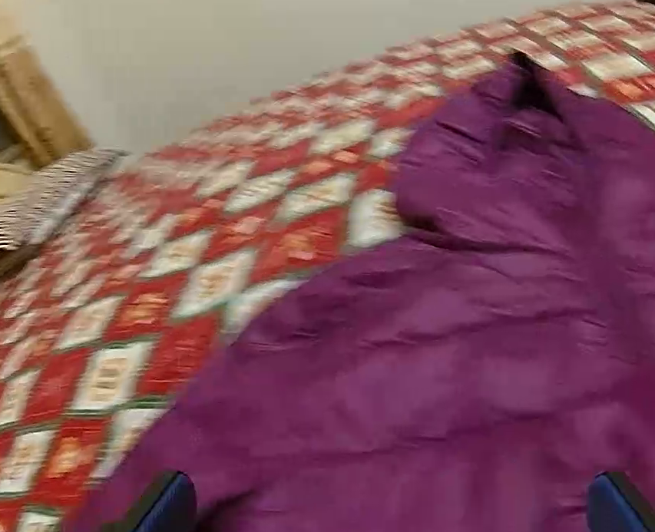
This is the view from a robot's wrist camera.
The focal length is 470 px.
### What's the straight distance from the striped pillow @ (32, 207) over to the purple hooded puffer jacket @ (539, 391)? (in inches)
52.8 inches

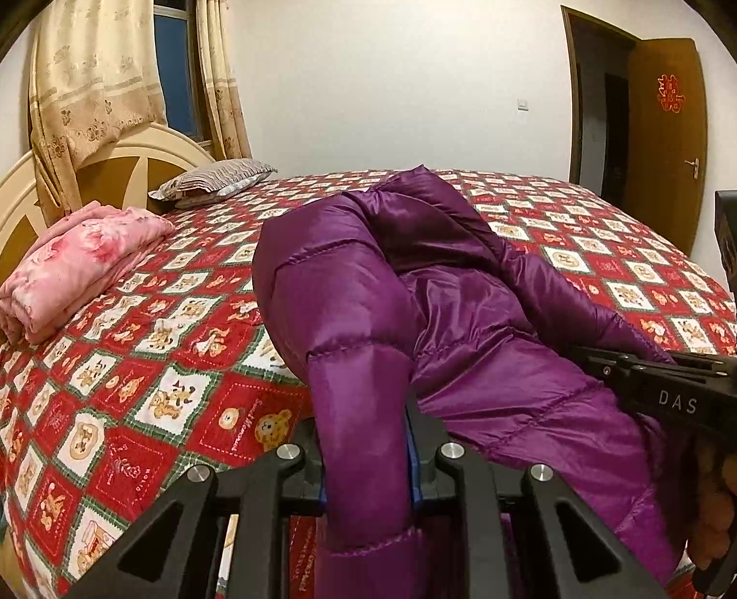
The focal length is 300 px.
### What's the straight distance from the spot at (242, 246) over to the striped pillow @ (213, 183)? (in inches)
28.5 inches

